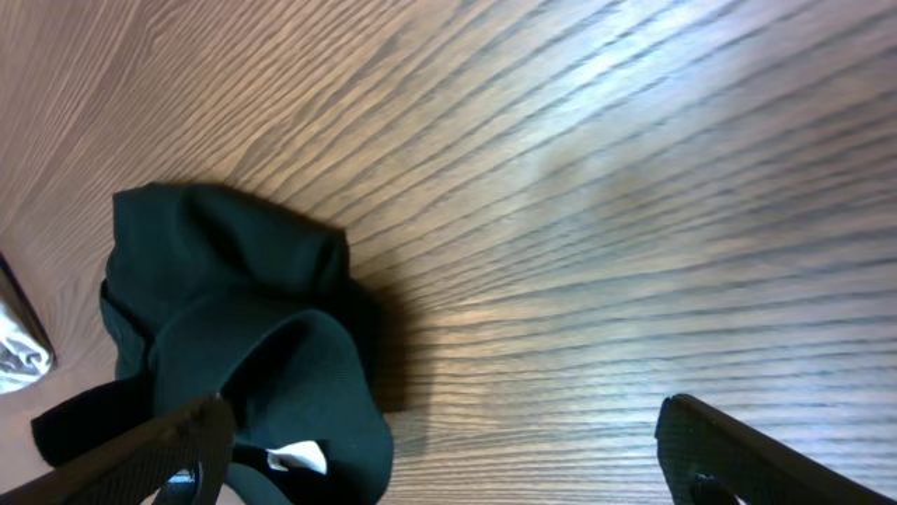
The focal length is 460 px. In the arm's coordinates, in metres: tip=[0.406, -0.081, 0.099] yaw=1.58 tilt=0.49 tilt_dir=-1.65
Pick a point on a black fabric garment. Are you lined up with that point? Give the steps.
Black fabric garment: at (234, 253)
Going straight down, the gripper lands at: (572, 249)
Error right in the image ≈ -0.190 m
Error up in the image ≈ -0.034 m
Image right, in the arm's axes = (cos(yaw), sin(yaw)) = (cos(1.58), sin(1.58)) = (-0.009, 1.000)
Image up, in the arm's axes = (-sin(yaw), cos(yaw)) = (-1.000, -0.009)
Move = error right * image right + error up * image up = -0.190 * (-0.009, 1.000) + (-0.034) * (-1.000, -0.009) = (0.036, -0.190) m
New position = tip + move = (0.406, -0.081) + (0.036, -0.190) = (0.442, -0.271) m
Length of the move = sqrt(0.036^2 + (-0.190)^2) = 0.193 m
Lined up (within 0.02 m)? 0.193 >= 0.02, so no
